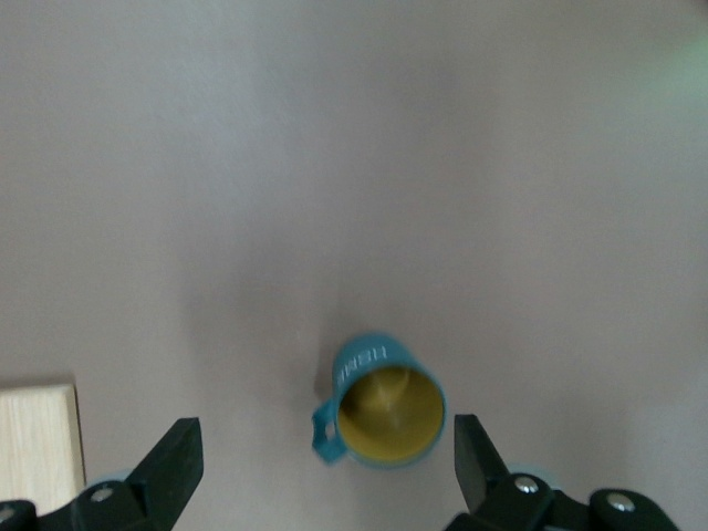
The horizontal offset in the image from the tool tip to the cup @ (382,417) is 1.4in right.
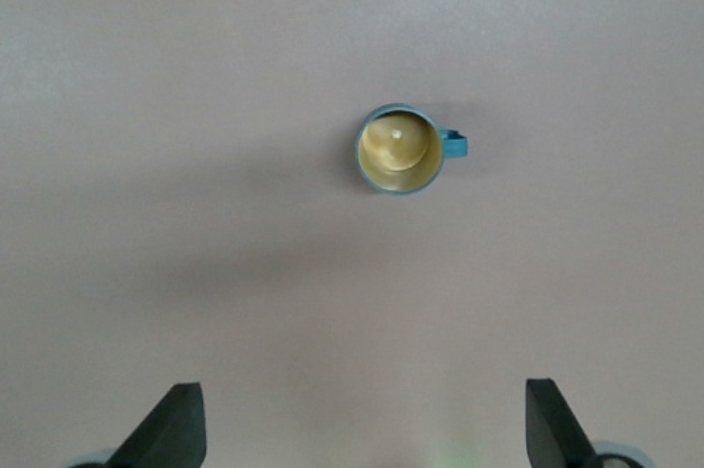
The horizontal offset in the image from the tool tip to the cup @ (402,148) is 0.6in right.
